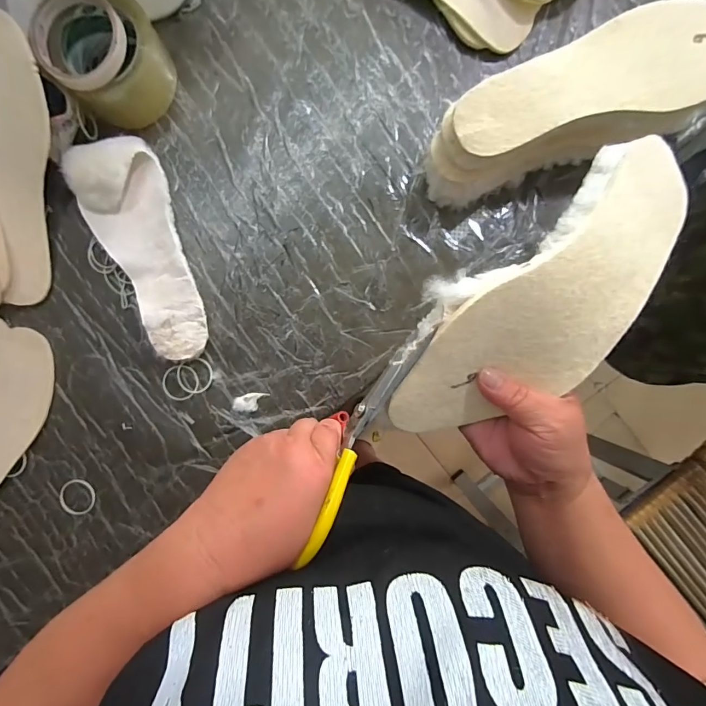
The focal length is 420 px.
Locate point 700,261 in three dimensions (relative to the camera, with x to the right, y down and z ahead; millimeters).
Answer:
(522, -137, 671)

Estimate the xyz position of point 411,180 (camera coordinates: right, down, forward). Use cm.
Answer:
(6.2, -18.9, 47.2)

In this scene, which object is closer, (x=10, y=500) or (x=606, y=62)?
(x=606, y=62)

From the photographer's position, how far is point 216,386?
474 mm

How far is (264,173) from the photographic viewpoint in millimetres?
472

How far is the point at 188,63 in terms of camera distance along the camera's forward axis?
1.521 ft

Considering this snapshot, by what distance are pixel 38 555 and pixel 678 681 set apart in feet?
1.972

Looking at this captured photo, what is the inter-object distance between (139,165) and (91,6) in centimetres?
15.2

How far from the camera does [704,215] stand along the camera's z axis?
0.705m

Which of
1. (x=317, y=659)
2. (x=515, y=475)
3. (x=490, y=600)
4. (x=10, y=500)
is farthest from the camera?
(x=10, y=500)

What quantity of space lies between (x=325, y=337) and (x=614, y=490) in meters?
1.030

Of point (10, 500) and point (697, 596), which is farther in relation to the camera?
point (697, 596)

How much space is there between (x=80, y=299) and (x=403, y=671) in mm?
490

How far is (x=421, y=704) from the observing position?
0.182 m

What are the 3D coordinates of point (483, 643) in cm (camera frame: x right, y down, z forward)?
(6.4, 14.4, 20.6)

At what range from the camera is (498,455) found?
30.3 cm

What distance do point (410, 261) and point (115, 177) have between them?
0.325 m

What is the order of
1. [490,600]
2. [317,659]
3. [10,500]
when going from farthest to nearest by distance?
[10,500], [490,600], [317,659]

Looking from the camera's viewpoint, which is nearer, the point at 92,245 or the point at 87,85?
the point at 87,85

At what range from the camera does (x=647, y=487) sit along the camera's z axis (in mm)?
741

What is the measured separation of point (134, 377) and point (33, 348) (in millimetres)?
120

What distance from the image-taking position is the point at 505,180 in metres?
0.455

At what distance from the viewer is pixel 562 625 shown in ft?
0.745
